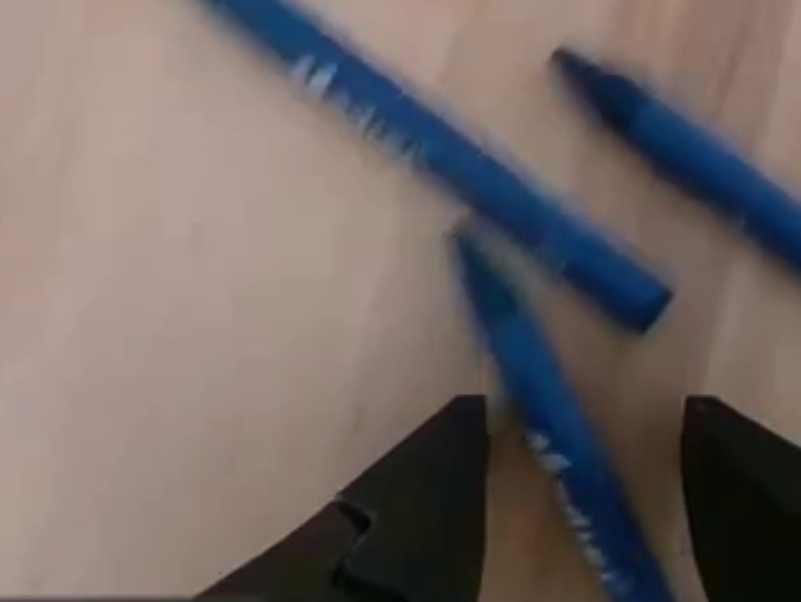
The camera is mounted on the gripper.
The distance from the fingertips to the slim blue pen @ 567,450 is 7 mm.
